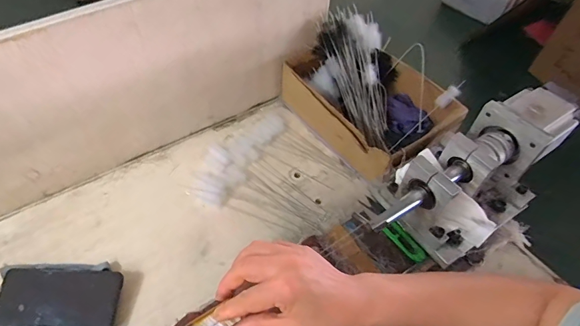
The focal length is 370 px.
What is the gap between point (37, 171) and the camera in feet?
1.800

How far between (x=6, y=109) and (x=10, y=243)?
207 mm

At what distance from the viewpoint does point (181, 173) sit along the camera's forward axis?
63.0 cm

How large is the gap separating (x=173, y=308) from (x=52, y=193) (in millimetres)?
289

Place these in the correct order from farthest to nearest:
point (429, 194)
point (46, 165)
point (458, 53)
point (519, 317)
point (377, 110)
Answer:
point (458, 53), point (377, 110), point (46, 165), point (429, 194), point (519, 317)

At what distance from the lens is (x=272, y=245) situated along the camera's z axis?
13.87 inches

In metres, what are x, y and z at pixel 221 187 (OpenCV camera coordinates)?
(-0.112, 0.041, 0.596)

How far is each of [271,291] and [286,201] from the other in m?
0.302

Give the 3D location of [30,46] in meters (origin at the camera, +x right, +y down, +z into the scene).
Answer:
(-0.318, -0.143, 0.433)

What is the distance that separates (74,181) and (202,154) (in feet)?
0.707

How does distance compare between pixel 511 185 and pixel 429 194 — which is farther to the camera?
pixel 511 185

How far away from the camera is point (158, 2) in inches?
19.38

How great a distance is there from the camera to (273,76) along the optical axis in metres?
0.722

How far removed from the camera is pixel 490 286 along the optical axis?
0.362m

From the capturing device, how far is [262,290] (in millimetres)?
315

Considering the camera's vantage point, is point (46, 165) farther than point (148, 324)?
Yes

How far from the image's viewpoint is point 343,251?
501mm

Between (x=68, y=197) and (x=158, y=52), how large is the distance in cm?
28.3

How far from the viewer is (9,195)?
1.801 ft

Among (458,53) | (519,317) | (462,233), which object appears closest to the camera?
(519,317)

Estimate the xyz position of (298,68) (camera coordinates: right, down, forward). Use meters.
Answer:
(0.016, -0.186, 0.731)

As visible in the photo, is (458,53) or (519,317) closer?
(519,317)

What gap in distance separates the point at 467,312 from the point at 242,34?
50.3cm
